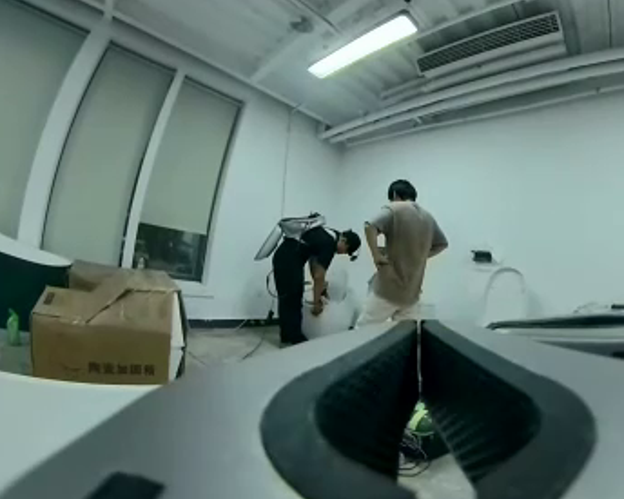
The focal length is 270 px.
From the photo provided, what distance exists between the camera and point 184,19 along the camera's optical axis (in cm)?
222.7

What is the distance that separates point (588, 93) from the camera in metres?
1.225

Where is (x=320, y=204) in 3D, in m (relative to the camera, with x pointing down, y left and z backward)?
(-0.614, -0.098, -3.810)

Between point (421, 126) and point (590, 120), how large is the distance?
1.813m

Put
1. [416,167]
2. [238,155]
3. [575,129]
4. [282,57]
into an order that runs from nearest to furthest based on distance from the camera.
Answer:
[575,129]
[282,57]
[416,167]
[238,155]

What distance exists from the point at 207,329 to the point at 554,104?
4.156 metres

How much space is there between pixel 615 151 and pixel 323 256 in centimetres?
275.3

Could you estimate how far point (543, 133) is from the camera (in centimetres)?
167.1

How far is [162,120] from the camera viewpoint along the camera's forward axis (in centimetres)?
268.4

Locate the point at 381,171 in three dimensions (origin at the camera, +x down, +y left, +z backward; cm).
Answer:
(-95.2, -82.9, -321.2)

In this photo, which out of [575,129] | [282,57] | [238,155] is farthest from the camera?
[238,155]

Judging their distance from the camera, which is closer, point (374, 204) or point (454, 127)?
point (454, 127)

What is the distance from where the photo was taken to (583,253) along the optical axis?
1463mm

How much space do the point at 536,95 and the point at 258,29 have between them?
2785 mm

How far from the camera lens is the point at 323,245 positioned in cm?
257.0

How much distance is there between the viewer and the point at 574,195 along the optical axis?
4.913ft

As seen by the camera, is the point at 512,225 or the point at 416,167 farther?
the point at 416,167

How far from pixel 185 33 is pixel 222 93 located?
2.592ft

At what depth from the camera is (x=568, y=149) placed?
150.1cm

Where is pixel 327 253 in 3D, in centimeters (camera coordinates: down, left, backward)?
(3.5, -13.7, -258.8)

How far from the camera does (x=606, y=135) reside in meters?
1.214

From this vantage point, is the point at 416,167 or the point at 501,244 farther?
the point at 416,167

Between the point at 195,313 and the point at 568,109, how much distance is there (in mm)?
4236
